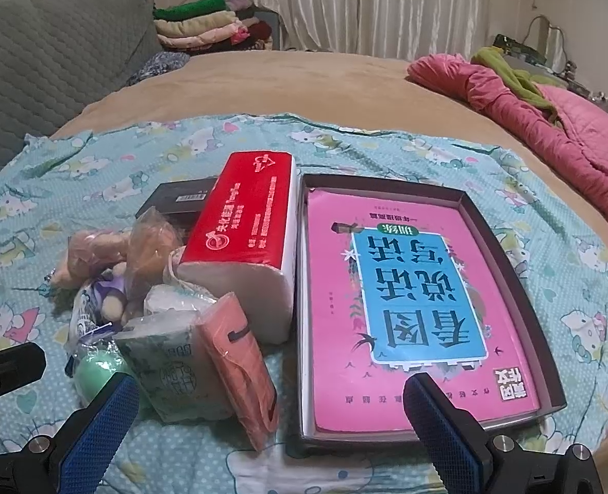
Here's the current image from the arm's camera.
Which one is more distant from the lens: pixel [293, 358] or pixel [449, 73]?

pixel [449, 73]

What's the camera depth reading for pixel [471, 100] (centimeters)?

87.6 centimetres

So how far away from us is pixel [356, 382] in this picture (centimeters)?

22.0 centimetres

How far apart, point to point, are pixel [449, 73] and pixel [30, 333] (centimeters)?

127.0 centimetres

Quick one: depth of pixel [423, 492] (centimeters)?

16.3 centimetres

